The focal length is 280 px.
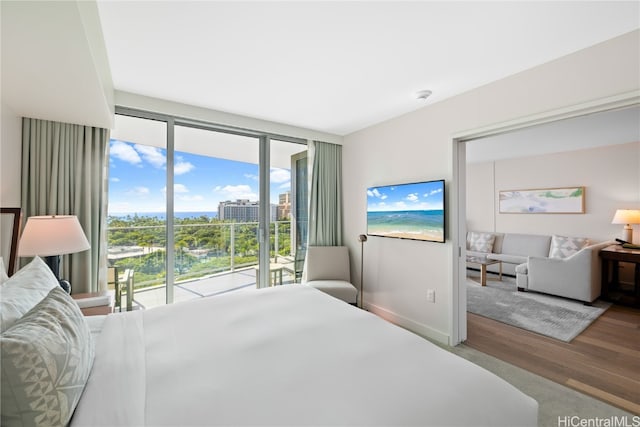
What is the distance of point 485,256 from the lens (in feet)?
18.3

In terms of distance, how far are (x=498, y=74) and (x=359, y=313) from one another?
2236mm

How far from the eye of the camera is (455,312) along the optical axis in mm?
2859

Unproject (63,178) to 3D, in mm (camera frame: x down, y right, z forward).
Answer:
(-304, -2225, 2457)

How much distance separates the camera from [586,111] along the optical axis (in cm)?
201

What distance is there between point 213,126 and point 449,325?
3401mm

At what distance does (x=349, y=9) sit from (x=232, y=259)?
2.96 metres

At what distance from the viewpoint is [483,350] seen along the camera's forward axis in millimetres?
2771

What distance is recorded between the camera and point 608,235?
4855mm

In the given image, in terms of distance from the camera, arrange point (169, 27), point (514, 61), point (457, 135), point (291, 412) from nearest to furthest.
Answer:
1. point (291, 412)
2. point (169, 27)
3. point (514, 61)
4. point (457, 135)

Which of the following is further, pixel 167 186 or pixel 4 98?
pixel 167 186

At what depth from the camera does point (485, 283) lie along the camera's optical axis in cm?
500

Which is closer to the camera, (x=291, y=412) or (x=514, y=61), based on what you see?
(x=291, y=412)

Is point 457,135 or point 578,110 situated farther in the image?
point 457,135

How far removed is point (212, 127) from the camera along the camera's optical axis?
3365 millimetres

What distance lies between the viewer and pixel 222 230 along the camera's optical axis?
352 cm

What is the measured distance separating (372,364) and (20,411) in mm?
1148

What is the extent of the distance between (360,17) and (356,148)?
7.85ft

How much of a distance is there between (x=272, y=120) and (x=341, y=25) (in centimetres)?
192

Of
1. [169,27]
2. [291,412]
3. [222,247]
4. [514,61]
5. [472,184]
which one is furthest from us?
[472,184]

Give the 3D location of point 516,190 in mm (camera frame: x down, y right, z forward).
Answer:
(-490, 4187, 6035)

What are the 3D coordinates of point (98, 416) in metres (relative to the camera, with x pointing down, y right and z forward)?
(0.65, -0.71, 0.91)

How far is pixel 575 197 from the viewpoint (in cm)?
523
